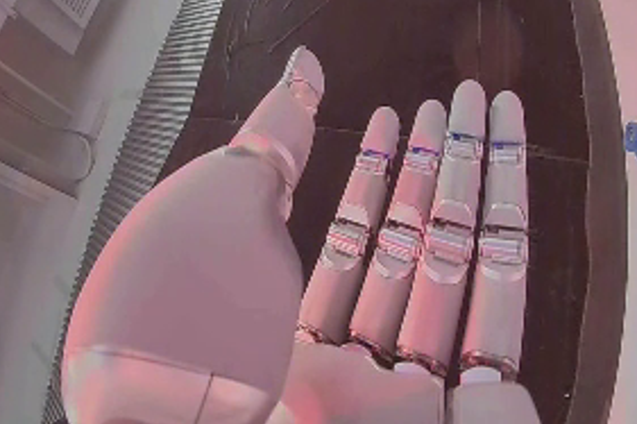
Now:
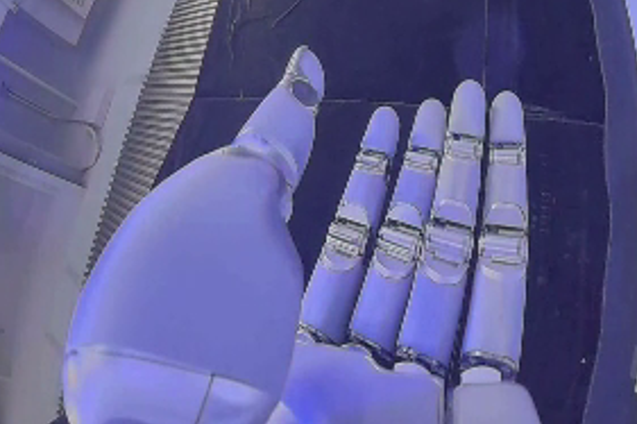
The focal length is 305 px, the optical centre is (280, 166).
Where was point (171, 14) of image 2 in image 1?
[169, 32]
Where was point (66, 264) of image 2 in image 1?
[55, 273]
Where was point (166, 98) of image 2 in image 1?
[161, 115]
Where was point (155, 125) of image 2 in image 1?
[149, 142]
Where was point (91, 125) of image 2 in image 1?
[86, 136]
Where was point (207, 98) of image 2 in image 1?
[202, 118]
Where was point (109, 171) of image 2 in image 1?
[102, 183]
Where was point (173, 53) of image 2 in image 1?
[170, 70]
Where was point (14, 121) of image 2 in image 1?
[9, 126]
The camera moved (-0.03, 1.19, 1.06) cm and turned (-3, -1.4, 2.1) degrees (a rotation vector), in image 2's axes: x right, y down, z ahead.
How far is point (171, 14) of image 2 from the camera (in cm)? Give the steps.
Same point in image 1: (169, 32)
Lens distortion: too large to triangulate
Estimated depth ≈ 153.8 cm
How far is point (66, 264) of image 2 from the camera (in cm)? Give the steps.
Same point in image 1: (55, 273)
Lens distortion: too large to triangulate
Estimated depth ≈ 156.7 cm
